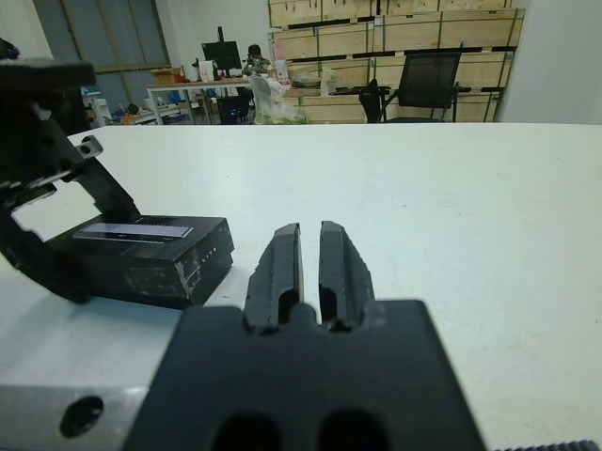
- I need the depth offset of the surface at (149,133) relative to the surface at (178,292), please. Tell me briefly.
- 1.8 feet more distance.
- How far into the scene is the surface at (450,50), counting from the camera? Tell me briefly.
- Looks like 6.7 feet.
- How far does the surface at (483,256) lie from the point of view of this shot? Tell me briefly.
- Approximately 0.6 feet.
- the depth at the surface at (103,118)? Tell me briefly.
- Depth: 10.1 feet.
- Which is nearer to the camera, would you say: the surface at (168,23) or the surface at (380,59)? Tell me briefly.
- Closer: the surface at (380,59)
